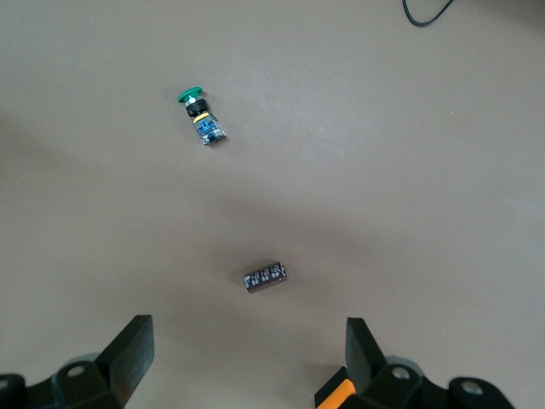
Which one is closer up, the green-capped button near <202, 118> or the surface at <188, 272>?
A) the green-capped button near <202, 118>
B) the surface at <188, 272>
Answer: A
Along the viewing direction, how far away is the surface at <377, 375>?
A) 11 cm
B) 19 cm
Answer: A
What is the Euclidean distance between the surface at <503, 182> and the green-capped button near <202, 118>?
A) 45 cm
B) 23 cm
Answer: A
